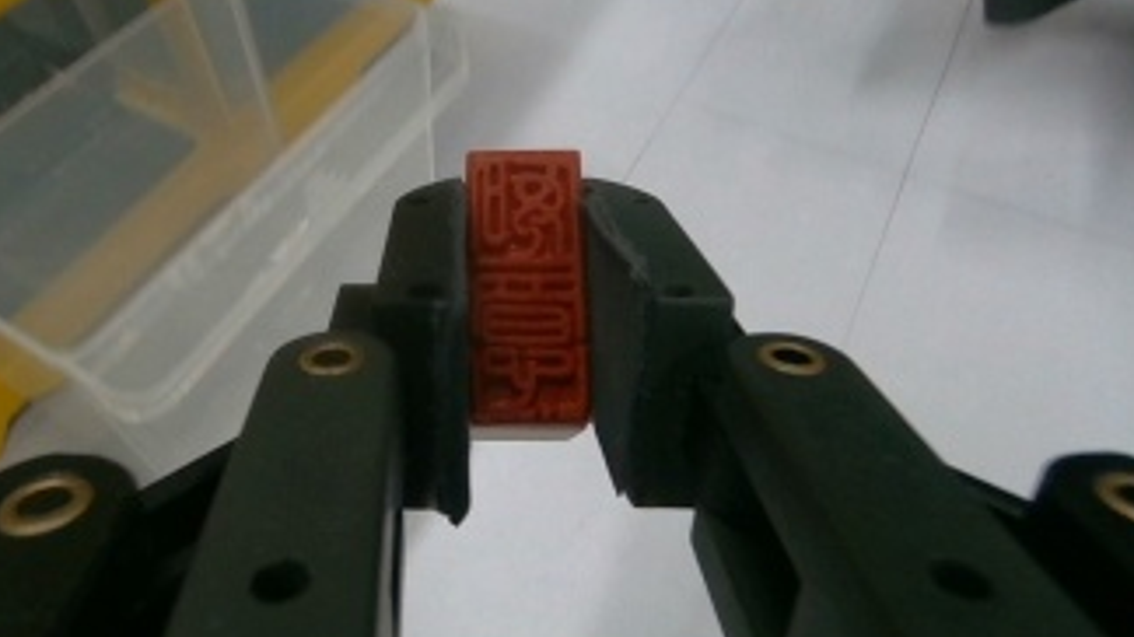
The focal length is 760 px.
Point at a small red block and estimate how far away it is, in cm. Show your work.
Location: (526, 292)
Opposite edges: (524, 150), (533, 433)
Size in pixels = √((533 − 524)² + (433 − 150)²) = 283 px
Physical size ≈ 4.2 cm
Distance = focal length × physical size ÷ size in pixels = 760 × 4.2 ÷ 283 = 11.3 cm
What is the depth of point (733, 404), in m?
0.08
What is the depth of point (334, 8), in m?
0.20
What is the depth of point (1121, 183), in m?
0.28
